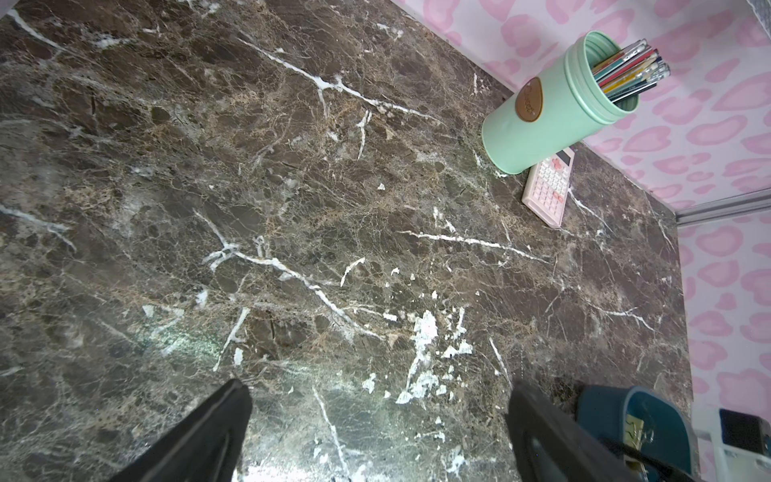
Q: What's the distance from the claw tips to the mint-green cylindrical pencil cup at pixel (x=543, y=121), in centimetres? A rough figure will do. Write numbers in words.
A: Thirty-nine centimetres.
